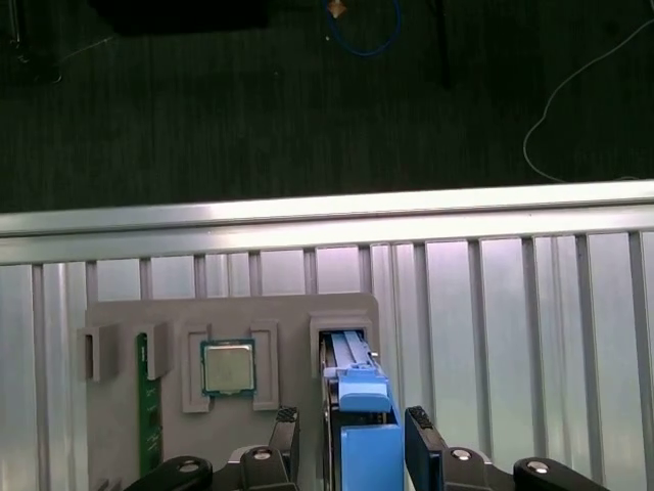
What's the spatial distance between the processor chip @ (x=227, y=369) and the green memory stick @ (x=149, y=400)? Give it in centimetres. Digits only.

5.5

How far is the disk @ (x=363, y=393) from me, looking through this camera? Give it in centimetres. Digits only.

13.6

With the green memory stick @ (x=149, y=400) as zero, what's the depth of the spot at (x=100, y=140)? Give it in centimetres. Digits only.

84.2

